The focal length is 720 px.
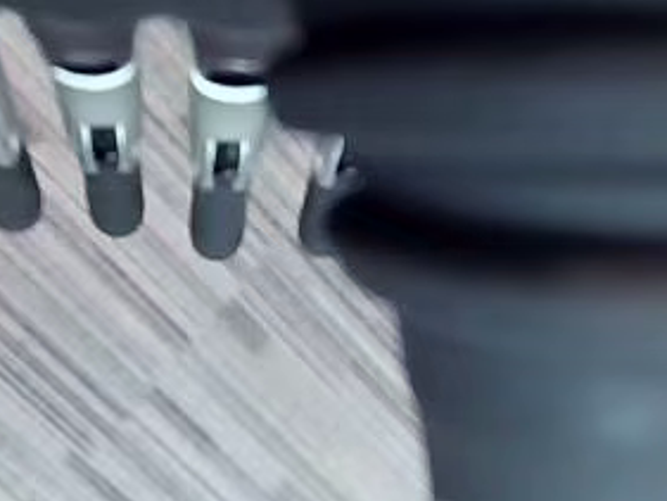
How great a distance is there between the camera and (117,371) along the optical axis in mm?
590

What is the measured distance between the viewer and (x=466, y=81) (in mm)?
61

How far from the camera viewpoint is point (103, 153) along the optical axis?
177 millimetres

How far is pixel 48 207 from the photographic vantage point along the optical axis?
1.965 ft

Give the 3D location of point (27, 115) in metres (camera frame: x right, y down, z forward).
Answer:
(-0.264, -0.117, 0.611)

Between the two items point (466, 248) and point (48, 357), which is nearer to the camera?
point (466, 248)

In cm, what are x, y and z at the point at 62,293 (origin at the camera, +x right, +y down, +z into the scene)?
(-23.0, 3.4, 58.3)

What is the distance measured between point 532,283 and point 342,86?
0.080 ft

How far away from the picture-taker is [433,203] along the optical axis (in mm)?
72

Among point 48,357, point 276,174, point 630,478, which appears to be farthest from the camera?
point 276,174

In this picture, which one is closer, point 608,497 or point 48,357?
point 608,497

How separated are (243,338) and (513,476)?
59.9 centimetres

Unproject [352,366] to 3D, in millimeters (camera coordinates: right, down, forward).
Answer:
(19, 120, 744)

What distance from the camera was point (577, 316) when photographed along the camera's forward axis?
2.72 inches

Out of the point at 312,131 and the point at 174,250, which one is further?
the point at 174,250

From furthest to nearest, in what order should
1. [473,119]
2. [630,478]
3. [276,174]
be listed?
[276,174] > [630,478] > [473,119]

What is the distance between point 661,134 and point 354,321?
0.704 meters

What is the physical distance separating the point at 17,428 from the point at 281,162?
38.1 cm

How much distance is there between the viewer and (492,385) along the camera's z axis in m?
0.080

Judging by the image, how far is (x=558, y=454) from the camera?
0.277 feet

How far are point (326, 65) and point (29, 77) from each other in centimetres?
63.2

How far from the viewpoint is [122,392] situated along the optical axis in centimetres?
58.7
